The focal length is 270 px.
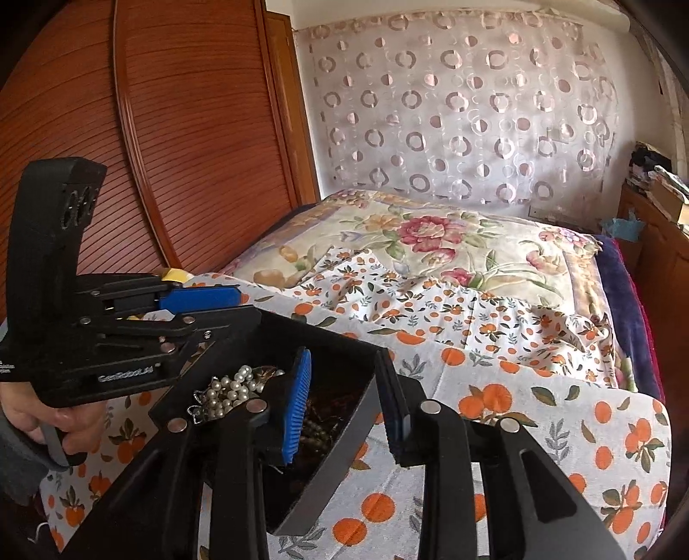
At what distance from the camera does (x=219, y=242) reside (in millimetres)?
969

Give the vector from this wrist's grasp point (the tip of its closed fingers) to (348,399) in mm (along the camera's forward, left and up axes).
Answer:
(54, -3, -44)

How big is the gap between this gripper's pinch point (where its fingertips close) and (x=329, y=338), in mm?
51

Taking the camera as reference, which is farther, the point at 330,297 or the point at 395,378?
the point at 330,297

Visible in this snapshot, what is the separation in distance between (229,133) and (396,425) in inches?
44.87

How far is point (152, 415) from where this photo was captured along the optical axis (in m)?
0.137

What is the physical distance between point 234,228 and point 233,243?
62mm

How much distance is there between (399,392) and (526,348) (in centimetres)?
54.9

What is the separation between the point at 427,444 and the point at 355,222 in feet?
3.568

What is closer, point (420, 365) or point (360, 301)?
point (420, 365)

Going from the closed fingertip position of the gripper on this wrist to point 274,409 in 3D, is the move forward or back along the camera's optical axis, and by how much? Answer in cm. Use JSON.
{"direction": "back", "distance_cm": 5.3}

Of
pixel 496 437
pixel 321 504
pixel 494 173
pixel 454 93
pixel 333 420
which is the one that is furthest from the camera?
pixel 494 173

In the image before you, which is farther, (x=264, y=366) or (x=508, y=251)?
(x=508, y=251)

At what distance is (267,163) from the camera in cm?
108.2

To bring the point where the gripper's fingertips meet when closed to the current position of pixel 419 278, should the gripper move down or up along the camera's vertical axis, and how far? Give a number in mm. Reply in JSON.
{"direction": "up", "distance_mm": 72}

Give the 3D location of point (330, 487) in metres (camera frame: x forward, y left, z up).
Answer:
(0.125, 0.008, -0.116)

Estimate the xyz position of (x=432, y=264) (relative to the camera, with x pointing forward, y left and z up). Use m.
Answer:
(0.809, -0.282, 0.082)

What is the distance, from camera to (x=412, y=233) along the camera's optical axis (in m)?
0.992

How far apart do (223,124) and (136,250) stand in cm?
58.2

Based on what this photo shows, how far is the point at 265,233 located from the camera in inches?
45.15

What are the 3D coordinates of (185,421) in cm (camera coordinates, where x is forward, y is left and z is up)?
(6.3, 4.8, -4.0)

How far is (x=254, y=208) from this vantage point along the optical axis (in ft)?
3.578

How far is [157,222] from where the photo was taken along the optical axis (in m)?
0.708

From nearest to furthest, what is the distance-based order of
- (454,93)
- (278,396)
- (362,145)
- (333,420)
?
1. (278,396)
2. (333,420)
3. (454,93)
4. (362,145)

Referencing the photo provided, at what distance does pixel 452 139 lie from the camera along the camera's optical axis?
59.43 inches

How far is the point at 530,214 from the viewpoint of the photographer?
59.17 inches

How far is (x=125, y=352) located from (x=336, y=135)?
223.7 centimetres
